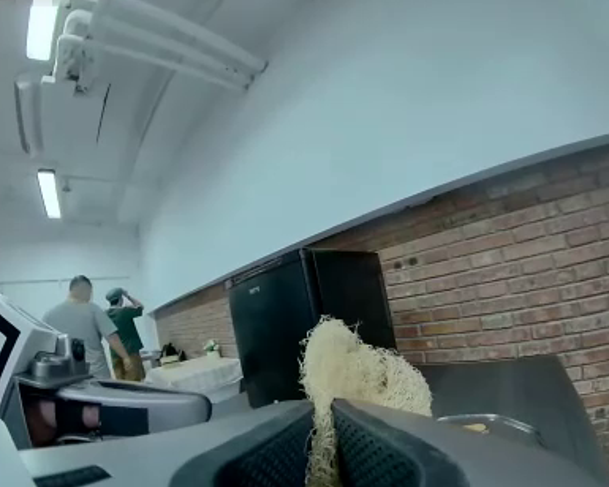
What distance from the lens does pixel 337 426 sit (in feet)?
0.281

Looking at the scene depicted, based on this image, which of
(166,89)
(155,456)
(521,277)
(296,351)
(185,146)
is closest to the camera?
(155,456)

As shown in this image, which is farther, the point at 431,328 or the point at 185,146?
the point at 185,146

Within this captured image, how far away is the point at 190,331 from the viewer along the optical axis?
254.6cm

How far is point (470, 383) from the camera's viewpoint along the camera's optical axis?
1.814 feet

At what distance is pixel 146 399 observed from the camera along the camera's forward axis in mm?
123

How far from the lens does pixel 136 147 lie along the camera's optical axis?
2.493 m

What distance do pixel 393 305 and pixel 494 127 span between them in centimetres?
80.4

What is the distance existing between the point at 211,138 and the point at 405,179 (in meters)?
1.902

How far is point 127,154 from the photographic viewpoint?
2.541m

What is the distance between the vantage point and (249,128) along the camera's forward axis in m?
1.654

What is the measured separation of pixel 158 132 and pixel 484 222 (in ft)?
9.844

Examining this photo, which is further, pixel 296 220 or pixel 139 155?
pixel 139 155

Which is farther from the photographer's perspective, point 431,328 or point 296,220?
point 296,220

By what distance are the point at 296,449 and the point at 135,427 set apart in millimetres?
114

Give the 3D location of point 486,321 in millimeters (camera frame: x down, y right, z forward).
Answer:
(274, 674, 701)

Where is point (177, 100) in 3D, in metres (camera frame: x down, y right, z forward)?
(-1.397, -1.221, 2.061)

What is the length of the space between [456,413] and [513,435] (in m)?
0.169

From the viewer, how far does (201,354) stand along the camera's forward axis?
2.334m

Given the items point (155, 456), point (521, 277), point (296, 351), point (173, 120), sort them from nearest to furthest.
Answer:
1. point (155, 456)
2. point (296, 351)
3. point (521, 277)
4. point (173, 120)

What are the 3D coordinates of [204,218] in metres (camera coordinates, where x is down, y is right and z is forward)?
(-0.225, -0.863, 2.031)

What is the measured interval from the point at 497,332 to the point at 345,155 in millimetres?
969

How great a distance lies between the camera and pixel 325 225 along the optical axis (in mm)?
1110
